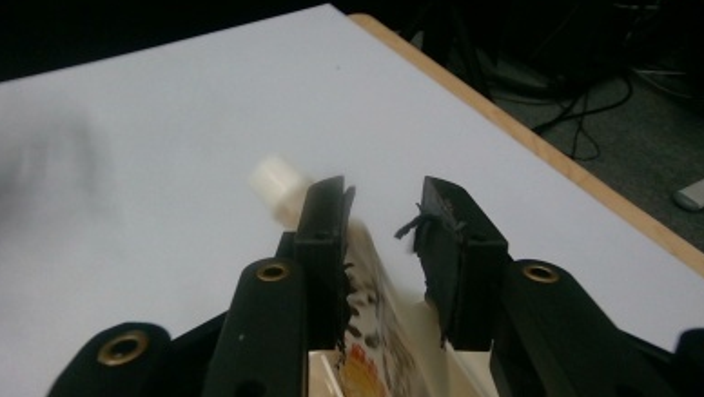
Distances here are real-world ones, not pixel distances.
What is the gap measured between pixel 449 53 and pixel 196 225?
57.85 inches

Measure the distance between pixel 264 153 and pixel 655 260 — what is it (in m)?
0.33

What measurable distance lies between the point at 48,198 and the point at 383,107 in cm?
33.2

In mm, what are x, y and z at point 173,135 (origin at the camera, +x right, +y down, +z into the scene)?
(-184, -66, 402)

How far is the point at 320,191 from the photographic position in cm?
9.6

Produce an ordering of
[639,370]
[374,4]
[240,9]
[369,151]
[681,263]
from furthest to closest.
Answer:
[374,4]
[240,9]
[369,151]
[681,263]
[639,370]

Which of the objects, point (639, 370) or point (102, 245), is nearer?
point (639, 370)

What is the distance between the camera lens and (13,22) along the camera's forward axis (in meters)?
0.64

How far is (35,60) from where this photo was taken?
68.3cm

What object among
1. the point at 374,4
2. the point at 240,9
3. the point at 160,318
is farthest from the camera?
the point at 374,4

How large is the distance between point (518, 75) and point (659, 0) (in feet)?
1.83

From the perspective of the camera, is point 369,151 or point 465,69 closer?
point 369,151

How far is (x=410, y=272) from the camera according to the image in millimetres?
288

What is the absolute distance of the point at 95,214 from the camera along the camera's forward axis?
33.0cm

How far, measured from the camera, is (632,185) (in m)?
1.25

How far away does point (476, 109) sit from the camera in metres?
0.44

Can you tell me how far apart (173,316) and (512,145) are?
32.7 cm

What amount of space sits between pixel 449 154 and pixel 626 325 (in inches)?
7.48

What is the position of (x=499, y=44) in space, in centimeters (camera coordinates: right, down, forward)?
(51.7, -54.0, 137.7)

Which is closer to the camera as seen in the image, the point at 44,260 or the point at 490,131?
the point at 44,260

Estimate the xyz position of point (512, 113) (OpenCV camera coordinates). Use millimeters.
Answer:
(607, -323, 1497)

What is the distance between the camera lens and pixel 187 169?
1.202 ft

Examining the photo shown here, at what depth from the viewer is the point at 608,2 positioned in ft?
4.14
